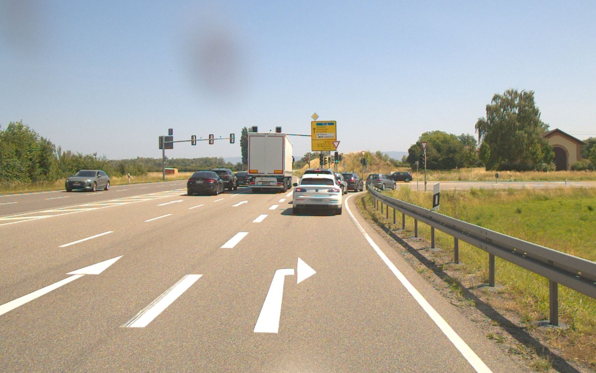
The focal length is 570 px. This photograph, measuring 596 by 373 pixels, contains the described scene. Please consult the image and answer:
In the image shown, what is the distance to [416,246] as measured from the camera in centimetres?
1234

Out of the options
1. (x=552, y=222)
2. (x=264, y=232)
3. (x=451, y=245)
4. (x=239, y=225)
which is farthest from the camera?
(x=552, y=222)

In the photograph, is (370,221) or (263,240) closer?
(263,240)

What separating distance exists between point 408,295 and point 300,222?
35.1 ft

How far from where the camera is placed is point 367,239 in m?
13.2

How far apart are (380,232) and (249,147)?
82.4 ft

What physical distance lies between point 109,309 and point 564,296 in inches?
214

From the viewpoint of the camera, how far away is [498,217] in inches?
1534

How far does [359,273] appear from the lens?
8.73m

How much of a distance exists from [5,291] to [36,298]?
0.78 metres

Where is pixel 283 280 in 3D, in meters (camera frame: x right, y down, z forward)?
(-0.21, 1.28, 8.20)

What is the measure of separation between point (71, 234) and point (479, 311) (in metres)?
10.6

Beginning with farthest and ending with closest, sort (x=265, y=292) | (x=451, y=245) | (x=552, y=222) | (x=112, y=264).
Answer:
(x=552, y=222)
(x=451, y=245)
(x=112, y=264)
(x=265, y=292)

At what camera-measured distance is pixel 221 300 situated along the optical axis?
22.5ft

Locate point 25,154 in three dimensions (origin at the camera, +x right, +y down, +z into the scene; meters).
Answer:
(-20.26, -2.26, 43.42)

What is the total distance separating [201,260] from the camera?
32.6 ft

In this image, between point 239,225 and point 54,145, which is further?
point 54,145

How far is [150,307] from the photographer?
653 cm

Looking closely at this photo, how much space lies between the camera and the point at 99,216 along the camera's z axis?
19436 mm

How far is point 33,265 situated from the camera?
9490 mm

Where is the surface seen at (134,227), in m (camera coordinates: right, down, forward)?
(-4.45, 1.06, 15.81)

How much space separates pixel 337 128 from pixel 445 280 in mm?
52177
